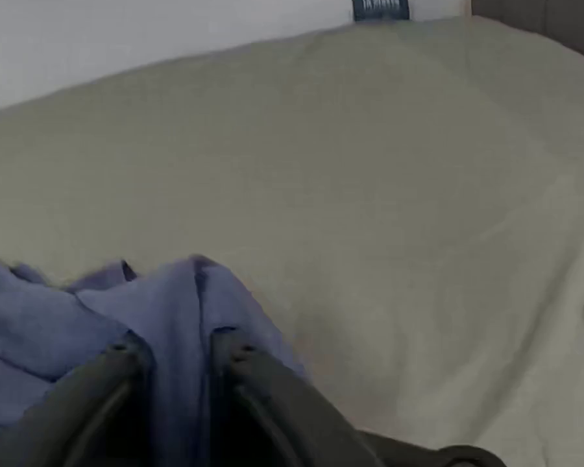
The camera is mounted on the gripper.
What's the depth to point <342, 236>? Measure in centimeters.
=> It's 35.8 centimeters away.
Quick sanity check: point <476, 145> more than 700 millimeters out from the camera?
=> No.
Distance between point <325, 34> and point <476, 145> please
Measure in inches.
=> About 22.6 inches, straight-line.
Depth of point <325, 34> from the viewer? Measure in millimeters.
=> It's roughly 837 millimeters from the lens.
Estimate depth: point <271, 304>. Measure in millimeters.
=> Estimated at 309 millimeters.
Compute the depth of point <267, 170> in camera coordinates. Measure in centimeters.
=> The camera is 44.3 centimeters from point <267, 170>.
